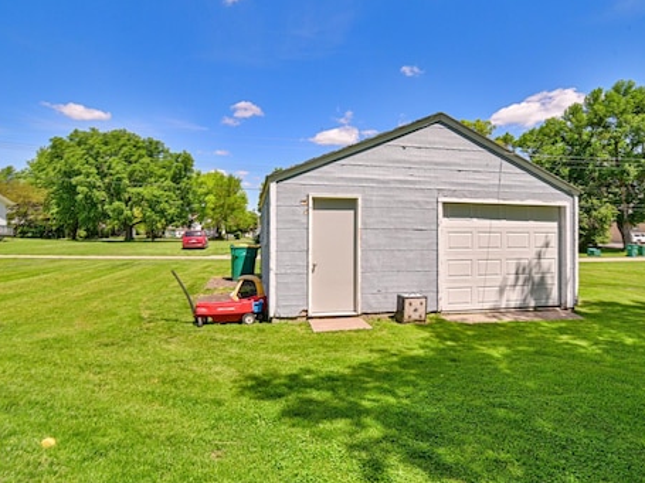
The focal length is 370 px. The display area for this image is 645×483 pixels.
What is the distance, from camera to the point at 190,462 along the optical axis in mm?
2658

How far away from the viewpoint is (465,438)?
9.42 ft

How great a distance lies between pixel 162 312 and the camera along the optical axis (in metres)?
7.64

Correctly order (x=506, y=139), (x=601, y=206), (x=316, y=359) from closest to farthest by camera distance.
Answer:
(x=316, y=359)
(x=601, y=206)
(x=506, y=139)

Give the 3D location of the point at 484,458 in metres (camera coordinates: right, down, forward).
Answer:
(1.17, 1.55, 2.61)

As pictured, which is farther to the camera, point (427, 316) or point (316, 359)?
point (427, 316)

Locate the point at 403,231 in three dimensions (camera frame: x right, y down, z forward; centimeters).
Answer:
(158, -20, 700)

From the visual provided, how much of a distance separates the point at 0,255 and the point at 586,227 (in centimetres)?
3578

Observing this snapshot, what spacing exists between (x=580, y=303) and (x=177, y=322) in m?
8.69

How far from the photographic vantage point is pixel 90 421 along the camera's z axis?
3295 millimetres

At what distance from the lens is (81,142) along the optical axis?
130 ft

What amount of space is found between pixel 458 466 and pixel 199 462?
5.86ft

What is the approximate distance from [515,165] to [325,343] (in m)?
5.30

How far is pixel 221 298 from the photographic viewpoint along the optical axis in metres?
7.35

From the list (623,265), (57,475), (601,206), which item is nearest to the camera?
(57,475)

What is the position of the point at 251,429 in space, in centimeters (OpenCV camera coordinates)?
(-56, 152, 308)

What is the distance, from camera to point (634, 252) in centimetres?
2285

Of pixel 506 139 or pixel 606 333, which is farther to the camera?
pixel 506 139

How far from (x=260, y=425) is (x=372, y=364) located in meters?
1.84

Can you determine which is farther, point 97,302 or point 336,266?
point 97,302

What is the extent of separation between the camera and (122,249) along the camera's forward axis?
25.4m

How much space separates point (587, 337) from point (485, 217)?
278cm

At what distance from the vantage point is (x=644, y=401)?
343cm
